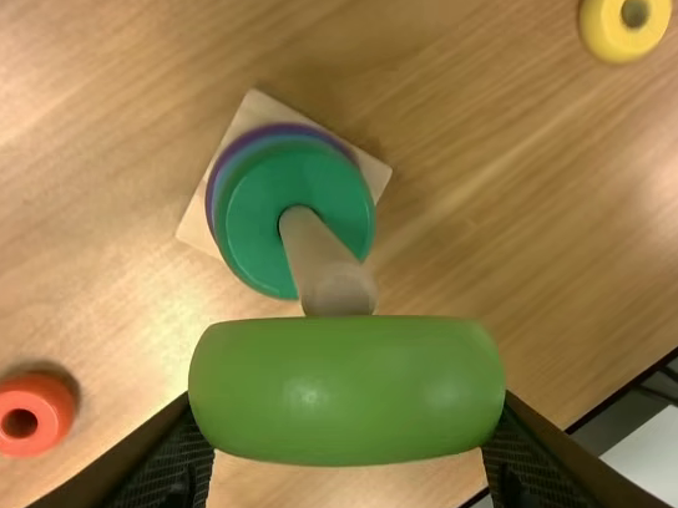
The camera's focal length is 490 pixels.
Tell me the distance between the camera and pixel (455, 30). Tell me briefly.
Answer: About 26.5 cm.
If I drew a straight line from pixel (20, 456) to pixel (455, 30), how long would it be? Tell me briefly.
Answer: Roughly 32.3 cm in a straight line.
What is the distance between the camera and pixel (180, 369)? Tell me briefly.
Answer: Looks like 27.7 cm.
Camera distance of pixel (450, 362)? Tell me briefly.
Answer: Somewhere near 7.9 cm.
How far into the scene is pixel (283, 482), counting from the camera? Tell me briefly.
Answer: 30.4 cm or so.
Could you estimate how far pixel (264, 463) is from the camera? Tell me briefly.
Answer: 29.9 cm or so.
